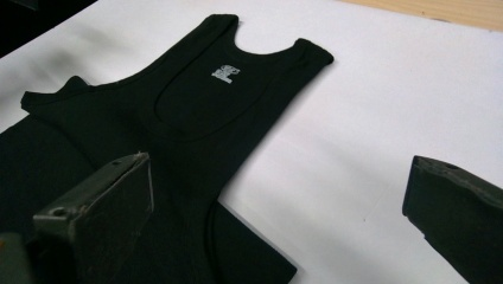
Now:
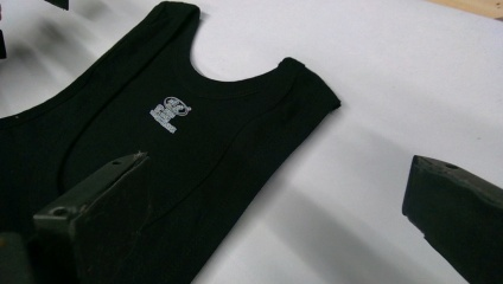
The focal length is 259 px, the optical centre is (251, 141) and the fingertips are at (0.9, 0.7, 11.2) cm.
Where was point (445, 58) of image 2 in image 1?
[392, 35]
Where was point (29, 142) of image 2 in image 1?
[129, 95]
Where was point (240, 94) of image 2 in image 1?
[270, 60]
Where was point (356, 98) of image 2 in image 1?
[343, 57]
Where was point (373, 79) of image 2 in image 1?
[352, 48]
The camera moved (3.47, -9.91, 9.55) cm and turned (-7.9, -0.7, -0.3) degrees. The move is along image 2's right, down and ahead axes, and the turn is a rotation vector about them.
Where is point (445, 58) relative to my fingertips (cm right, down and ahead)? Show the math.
Match in image 1: (392, 35)
Lens distortion: small
Corrected for the turn = (392, 35) rotated by (7.9, 0.7, 0.3) degrees = (407, -10)
Parallax in y = -10 − 58 = -68 px
Pixels from centre = -10 − 141 = -151 px
Depth = (focal length × move down − pixels from centre × move ahead) ÷ parallax = (259 × (-9.91) − (-151) × 9.55) ÷ (-68) = (-2566.69 − (-1442.05)) ÷ (-68) = -1124.64 ÷ (-68) = 16.5 cm
Right of the camera ≈ 12.5 cm
Down from the camera ≈ -5.4 cm
Offset = (right, down, depth) − fingertips = (12.5, -5.4, 16.5) − (0.9, 0.7, 11.2) = (11.6, -6.1, 5.3) cm
Would the fingertips close on that exact spot? no
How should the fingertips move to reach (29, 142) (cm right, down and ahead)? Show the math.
Match in image 1: (129, 95)
Lens distortion: small
Corrected for the turn = (129, 95) rotated by (7.9, 0.7, 0.3) degrees = (129, 57)
Parallax in x = 129 − 29 = 100 px
Pixels from centre = 129 − 251 = -122 px
Depth = (focal length × move right − pixels from centre × move ahead) ÷ parallax = (259 × 3.47 − (-122) × 9.55) ÷ 100 = (898.73 − (-1165.1)) ÷ 100 = 2063.83 ÷ 100 = 20.6 cm
Right of the camera ≈ -17.9 cm
Down from the camera ≈ 0.1 cm
Offset = (right, down, depth) − fingertips = (-17.9, 0.1, 20.6) − (0.9, 0.7, 11.2) = (-18.8, -0.6, 9.4) cm
Would the fingertips close on that exact spot? no
